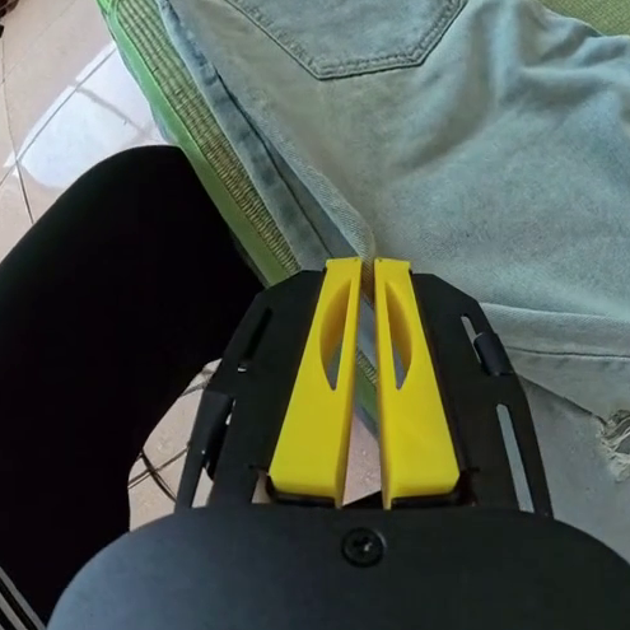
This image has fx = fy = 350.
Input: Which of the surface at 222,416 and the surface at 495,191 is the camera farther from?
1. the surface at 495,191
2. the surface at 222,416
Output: 1
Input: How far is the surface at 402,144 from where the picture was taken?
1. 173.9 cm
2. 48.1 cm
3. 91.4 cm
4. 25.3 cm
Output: 4
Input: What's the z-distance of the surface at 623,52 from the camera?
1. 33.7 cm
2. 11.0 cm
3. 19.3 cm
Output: 3
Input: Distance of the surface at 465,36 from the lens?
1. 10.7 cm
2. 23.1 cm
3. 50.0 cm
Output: 2
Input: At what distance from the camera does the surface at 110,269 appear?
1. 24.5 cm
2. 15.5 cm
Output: 1
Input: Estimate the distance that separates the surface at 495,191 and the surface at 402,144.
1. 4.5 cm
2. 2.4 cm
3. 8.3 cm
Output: 3
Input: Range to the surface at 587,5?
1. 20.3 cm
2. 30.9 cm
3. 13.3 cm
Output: 1
